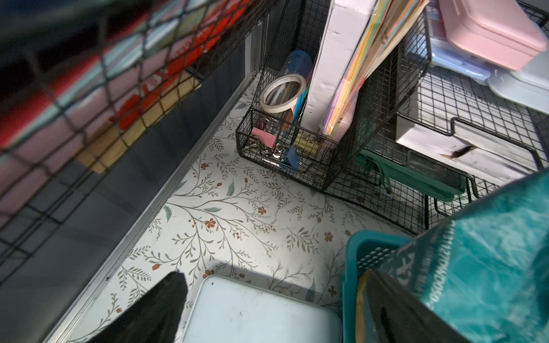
Question: Right or left: which way to slide the gripper toward the teal basket at (354,247)?
Options: right | left
Answer: right

Question: how much sideways and how much vertical for the gripper to target the pale blue case at (261,311)
Options: 2 cm to the left; 19 cm up | 2 cm to the left; 19 cm down
Answer: 2 cm to the left; 19 cm down

Question: How much should the hand move in the plane perpendicular to the gripper's axis to point right at the tape roll at (284,93)?
Options: 2 cm to the left; 4 cm up | 2 cm to the left; 4 cm down | 2 cm to the right; 4 cm up | 2 cm to the right; 4 cm down
Answer: 2 cm to the right; 4 cm up

Question: gripper to the teal bag at (489,252): go left or go right?
Options: right | left
Answer: right

Question: How far in front of the end effector tip, along its axis, is the tape roll at (284,93)?
Options: 54 cm | 34 cm
Answer: 34 cm

